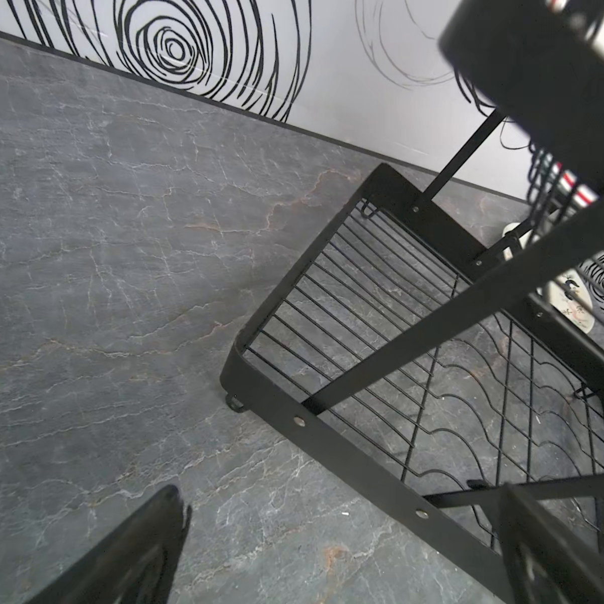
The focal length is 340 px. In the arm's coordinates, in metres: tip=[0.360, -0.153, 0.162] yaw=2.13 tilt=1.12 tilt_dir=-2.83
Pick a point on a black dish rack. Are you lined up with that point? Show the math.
Black dish rack: at (407, 357)
Spot straight below the gripper: (225, 532)
Offset right in the picture ≈ 0.033 m
Offset up in the picture ≈ 0.050 m
Picture right, in the arm's axes = (cos(yaw), sin(yaw)) = (cos(2.13), sin(2.13)) = (-0.531, 0.848)
Picture up, in the arm's axes = (-sin(yaw), cos(yaw)) = (-0.848, -0.531)
Move = offset right × picture right + offset up × picture up = 0.033 × (-0.531, 0.848) + 0.050 × (-0.848, -0.531) = (-0.060, 0.001) m
Target = tip + move = (0.360, -0.153) + (-0.060, 0.001) = (0.300, -0.152) m
Length of the move = √((-0.060)² + 0.001²) = 0.060 m
Lined up (within 0.02 m)? 0.060 ≥ 0.02, so no
